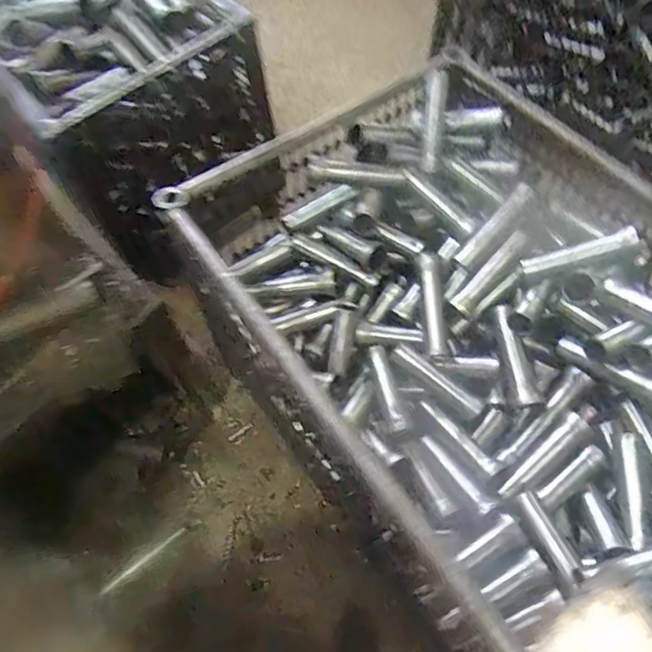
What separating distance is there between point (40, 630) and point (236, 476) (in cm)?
53.9

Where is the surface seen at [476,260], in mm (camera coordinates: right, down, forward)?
(288, -125, 1017)

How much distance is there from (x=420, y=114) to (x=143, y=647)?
1336 millimetres

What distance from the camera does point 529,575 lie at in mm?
794

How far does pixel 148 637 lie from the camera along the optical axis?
1.213 m

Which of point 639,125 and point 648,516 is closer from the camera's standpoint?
point 648,516

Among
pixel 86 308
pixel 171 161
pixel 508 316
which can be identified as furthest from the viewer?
pixel 171 161

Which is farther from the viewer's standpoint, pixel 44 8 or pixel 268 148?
pixel 44 8

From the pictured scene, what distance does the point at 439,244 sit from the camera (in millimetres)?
1054

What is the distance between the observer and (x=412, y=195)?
1.062 metres

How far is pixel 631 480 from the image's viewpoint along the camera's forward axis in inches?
32.00

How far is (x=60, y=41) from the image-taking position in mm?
1056

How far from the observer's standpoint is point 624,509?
0.803 meters

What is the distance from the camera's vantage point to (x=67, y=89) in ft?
3.604

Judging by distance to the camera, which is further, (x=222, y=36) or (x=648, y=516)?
(x=222, y=36)

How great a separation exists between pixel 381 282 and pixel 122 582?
914 mm

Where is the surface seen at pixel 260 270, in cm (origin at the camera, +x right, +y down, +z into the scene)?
(-13.0, -11.1, 105.7)

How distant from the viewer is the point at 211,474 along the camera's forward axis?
1.287 metres

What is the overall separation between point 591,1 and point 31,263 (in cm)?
143.9

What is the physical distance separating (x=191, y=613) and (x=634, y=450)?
1010mm

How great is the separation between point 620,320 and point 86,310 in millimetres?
885

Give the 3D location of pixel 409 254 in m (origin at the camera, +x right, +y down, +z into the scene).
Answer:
(0.162, -0.138, 1.031)

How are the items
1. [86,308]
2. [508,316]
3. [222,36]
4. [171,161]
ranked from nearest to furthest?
[86,308], [508,316], [222,36], [171,161]
